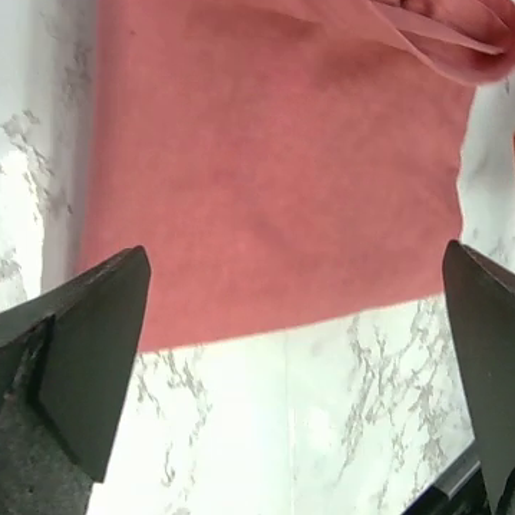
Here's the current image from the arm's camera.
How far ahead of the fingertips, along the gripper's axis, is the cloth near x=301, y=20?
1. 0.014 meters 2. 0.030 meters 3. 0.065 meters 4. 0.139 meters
4
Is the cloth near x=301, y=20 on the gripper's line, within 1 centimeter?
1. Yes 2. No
2
